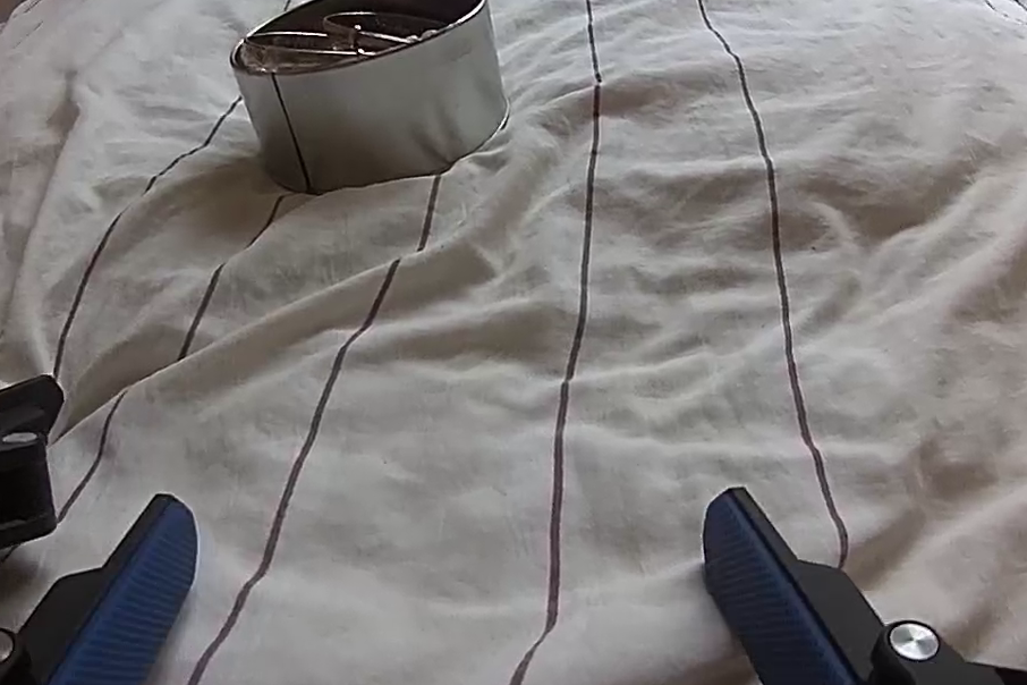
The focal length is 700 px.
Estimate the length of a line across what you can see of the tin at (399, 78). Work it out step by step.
Actual size ≈ 9.0 cm
Endpoints: (245, 108), (498, 60)
Size in the image = √((498 - 245)² + (108 - 60)²) = 258 px
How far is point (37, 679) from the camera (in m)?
0.064
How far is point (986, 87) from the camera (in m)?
0.215
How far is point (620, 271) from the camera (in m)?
0.180
